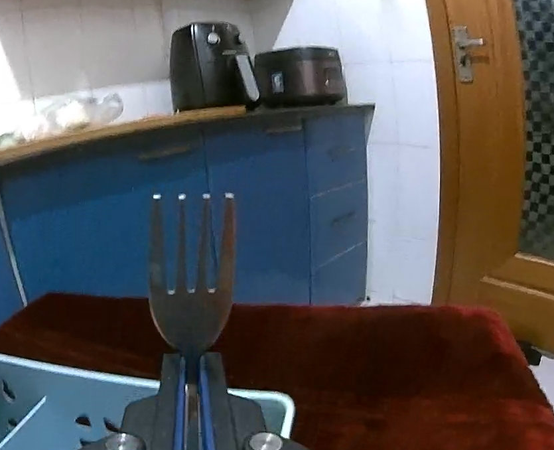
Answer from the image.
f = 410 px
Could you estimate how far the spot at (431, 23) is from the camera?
About 117.0 centimetres from the camera.
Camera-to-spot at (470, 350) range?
That's 32.3 centimetres.
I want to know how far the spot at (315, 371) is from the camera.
About 32.7 centimetres.
